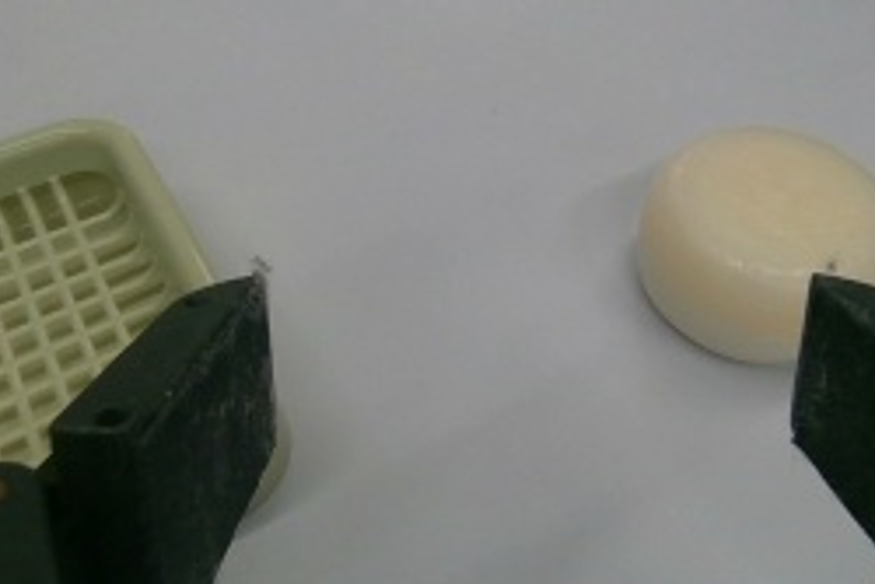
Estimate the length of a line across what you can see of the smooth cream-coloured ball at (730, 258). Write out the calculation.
True size ~ 6.5 cm
Opposite edges: (665, 312), (853, 160)
Size in pixels = sqrt((853 - 665)**2 + (312 - 160)**2) = 242 px
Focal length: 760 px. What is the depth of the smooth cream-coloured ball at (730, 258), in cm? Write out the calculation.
Distance from the camera = focal length * true size / size in pixels = 760 * 6.5 / 242 = 20.4 cm
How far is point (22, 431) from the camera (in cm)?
17.0
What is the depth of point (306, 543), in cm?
17.2
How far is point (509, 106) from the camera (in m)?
0.28
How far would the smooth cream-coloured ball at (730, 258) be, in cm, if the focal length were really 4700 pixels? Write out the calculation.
Distance from the camera = focal length * true size / size in pixels = 4700 * 6.5 / 242 = 126.2 cm
